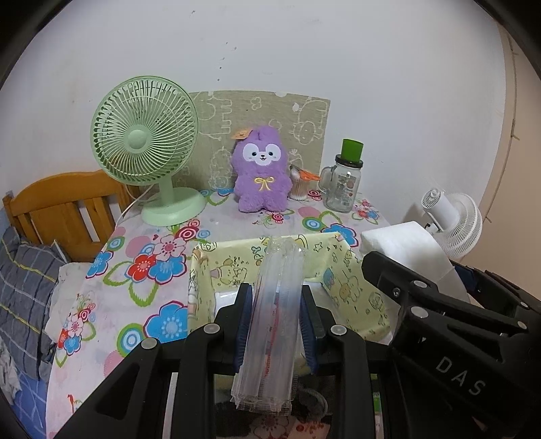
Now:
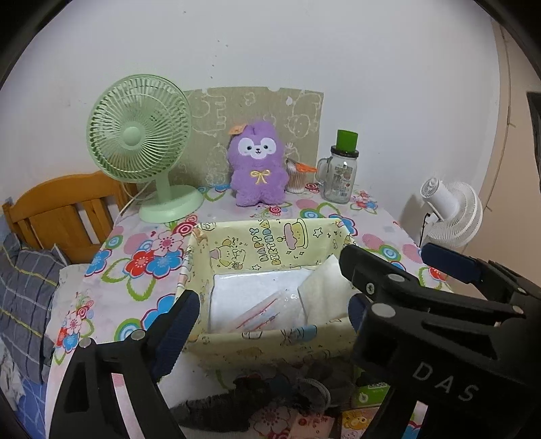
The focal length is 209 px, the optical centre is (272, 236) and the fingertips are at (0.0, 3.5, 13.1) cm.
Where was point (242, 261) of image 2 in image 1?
[243, 279]
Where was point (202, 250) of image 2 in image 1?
[203, 271]
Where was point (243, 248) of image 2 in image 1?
[244, 266]
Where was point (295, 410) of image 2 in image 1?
[294, 417]
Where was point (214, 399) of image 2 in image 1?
[218, 407]
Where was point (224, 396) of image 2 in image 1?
[226, 404]
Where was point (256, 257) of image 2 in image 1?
[257, 274]
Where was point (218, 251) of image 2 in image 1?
[218, 270]
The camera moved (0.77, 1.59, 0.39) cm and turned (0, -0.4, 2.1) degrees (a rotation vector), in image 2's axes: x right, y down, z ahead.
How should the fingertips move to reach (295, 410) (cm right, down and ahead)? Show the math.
In image 1: (294, 417)
Lens distortion: too large to triangulate
Depth ≈ 16.1 cm
Right of the camera ≈ 2.4 cm
Down from the camera ≈ 18.3 cm
From the fingertips = (right, down, depth) - fingertips = (2.4, 18.3, 16.1) - (0.0, 3.5, 13.1) = (2.4, 14.8, 3.0) cm
Would closing now pinch that exact spot? no
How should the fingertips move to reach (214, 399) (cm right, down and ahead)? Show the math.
In image 1: (218, 407)
Lens distortion: too large to triangulate
Depth ≈ 13.5 cm
Right of the camera ≈ -5.0 cm
Down from the camera ≈ 14.3 cm
From the fingertips = (right, down, depth) - fingertips = (-5.0, 14.3, 13.5) - (0.0, 3.5, 13.1) = (-5.0, 10.8, 0.4) cm
Would closing now pinch that exact spot? no
